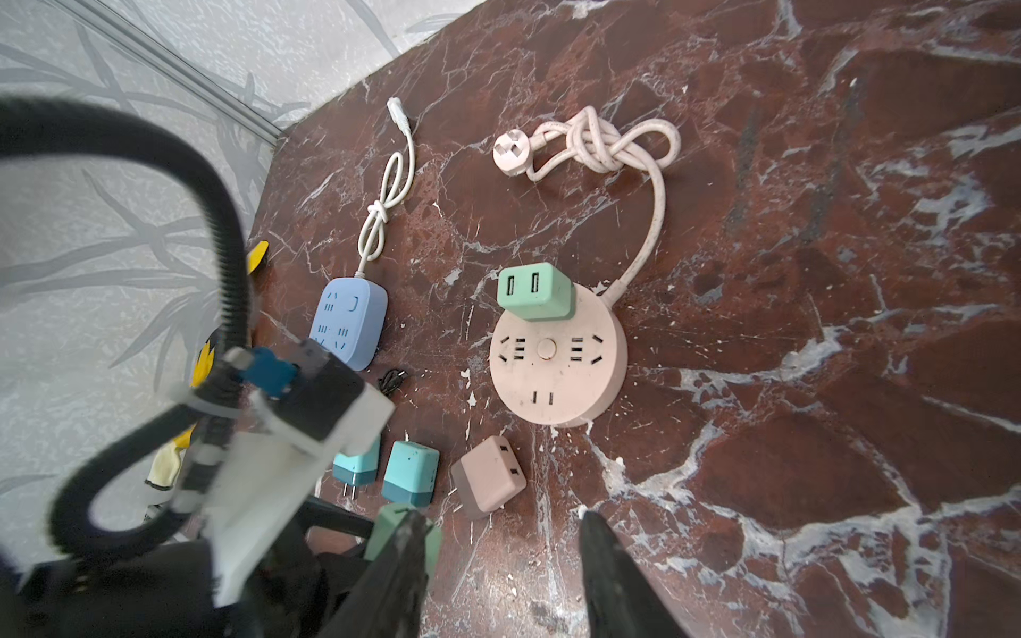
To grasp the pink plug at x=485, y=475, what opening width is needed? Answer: 5.0 cm
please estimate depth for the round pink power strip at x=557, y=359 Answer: 25.6 cm
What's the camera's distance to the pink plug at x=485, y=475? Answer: 26.7 cm
